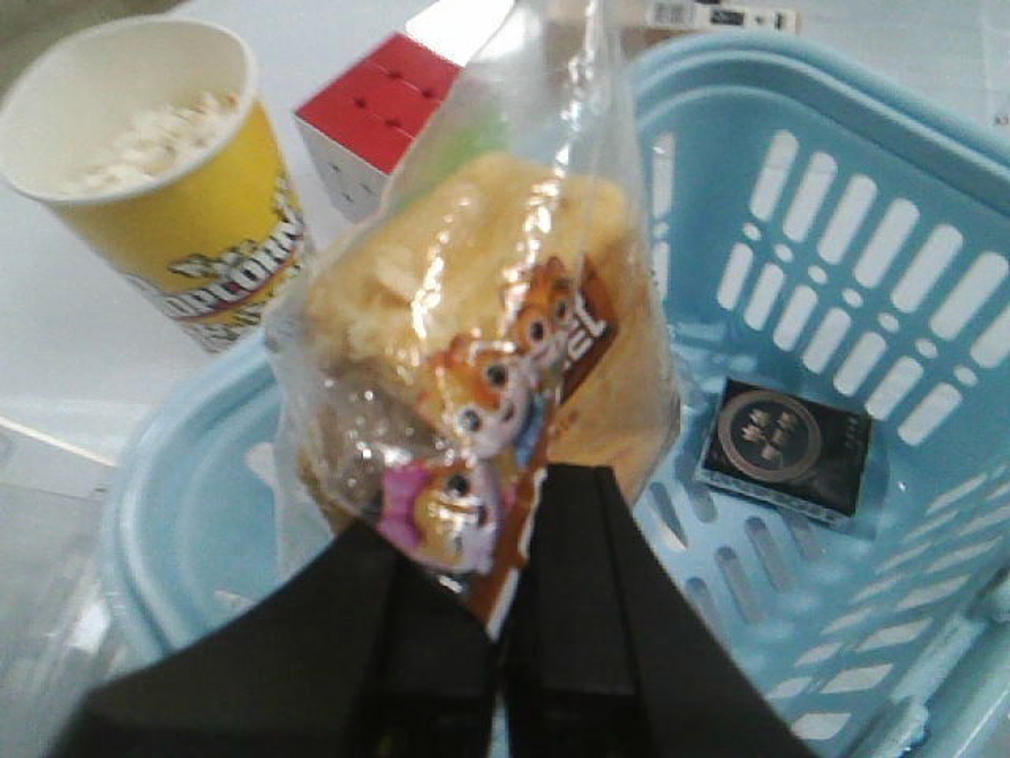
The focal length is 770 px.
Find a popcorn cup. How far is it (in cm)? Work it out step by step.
Pixel: (209, 236)
Endpoints: (97, 251), (255, 62)
Span in the image = sqrt((255 - 97)**2 + (251 - 62)**2) = 246 px
Real span ~ 11.2 cm
Distance = focal length * real span / span in the image = 770 * 11.2 / 246 = 35.1 cm
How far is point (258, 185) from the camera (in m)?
0.37
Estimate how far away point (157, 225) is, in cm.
34.4
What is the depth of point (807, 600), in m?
0.36
